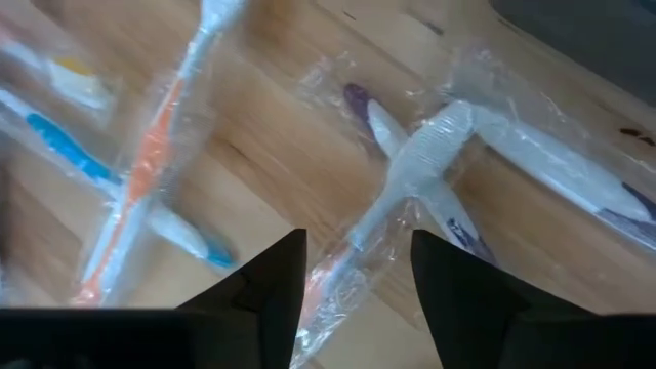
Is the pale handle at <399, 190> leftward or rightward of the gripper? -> For the pale handle at <399, 190>, it's right.
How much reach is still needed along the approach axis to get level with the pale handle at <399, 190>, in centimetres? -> Approx. 2.4 cm.
